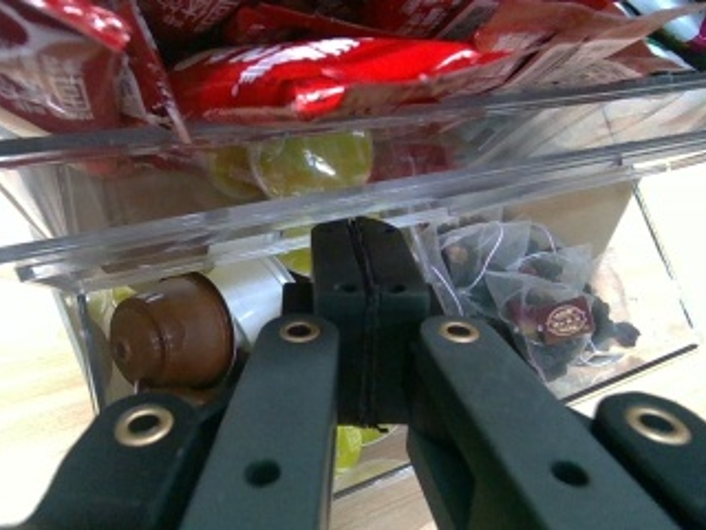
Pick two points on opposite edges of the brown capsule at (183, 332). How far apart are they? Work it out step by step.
Actual size ≈ 4.6 cm
Opposite edges: (111, 332), (232, 332)
Size in pixels = 232 − 111 = 121 px
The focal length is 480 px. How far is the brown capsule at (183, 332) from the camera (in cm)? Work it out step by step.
Depth = focal length × actual size ÷ size in pixels = 480 × 4.6 ÷ 121 = 18.2 cm
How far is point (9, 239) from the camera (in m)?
0.302
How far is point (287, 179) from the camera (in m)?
0.178
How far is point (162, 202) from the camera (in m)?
0.168
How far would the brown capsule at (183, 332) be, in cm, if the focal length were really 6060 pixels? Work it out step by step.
Depth = focal length × actual size ÷ size in pixels = 6060 × 4.6 ÷ 121 = 230.4 cm
